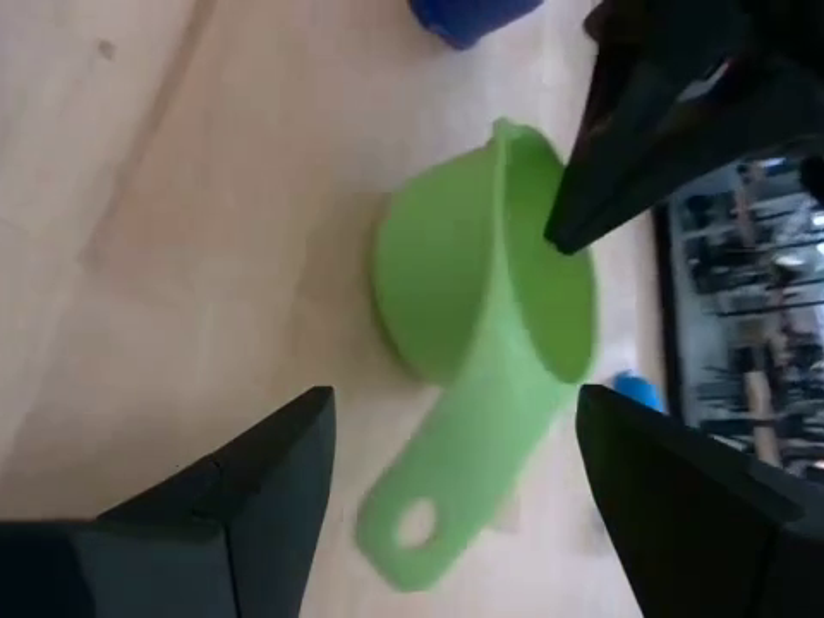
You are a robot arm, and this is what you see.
In the gripper frame, the vertical correction needed to align with the green cup is 0.9 cm up.
The remaining forward travel before the fingers are even with the green cup is 3.1 cm.
